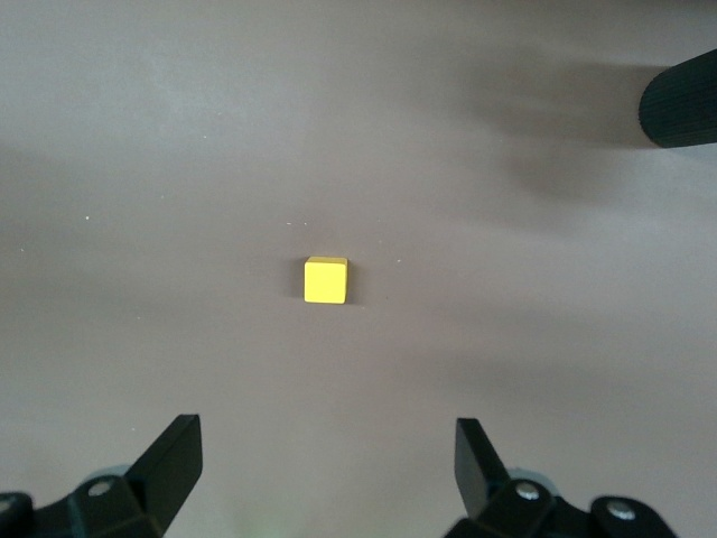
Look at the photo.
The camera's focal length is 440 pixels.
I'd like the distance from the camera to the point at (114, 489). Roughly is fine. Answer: Roughly 0.11 m
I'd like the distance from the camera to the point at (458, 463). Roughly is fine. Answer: Roughly 0.14 m
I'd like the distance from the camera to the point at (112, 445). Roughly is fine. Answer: Roughly 0.62 m
